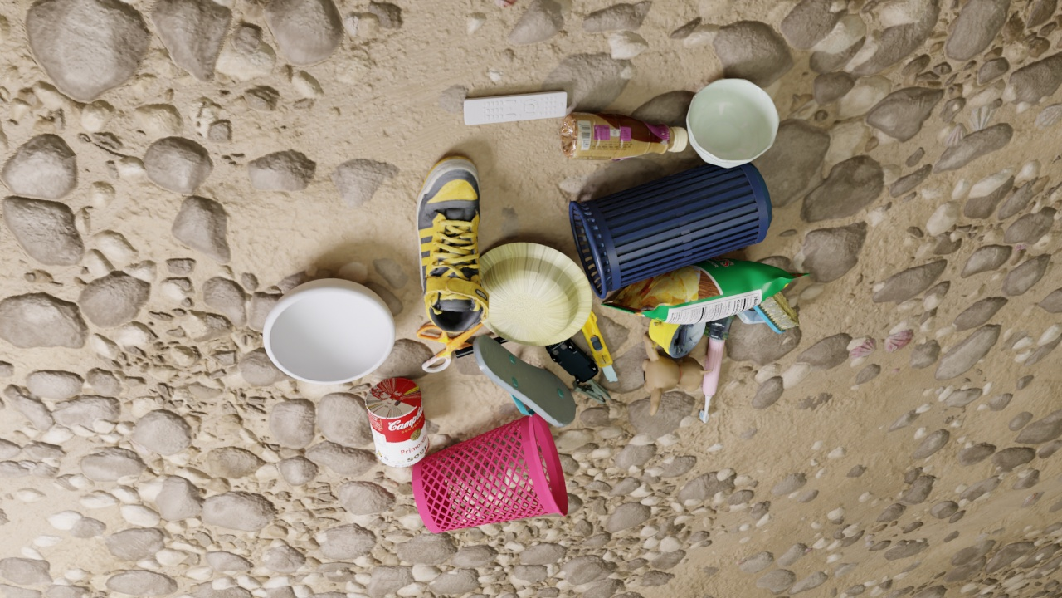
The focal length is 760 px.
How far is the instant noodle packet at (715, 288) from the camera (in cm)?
111.9
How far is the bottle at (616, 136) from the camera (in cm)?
98.9
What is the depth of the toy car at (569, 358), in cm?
123.9
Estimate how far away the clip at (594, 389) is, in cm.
130.6
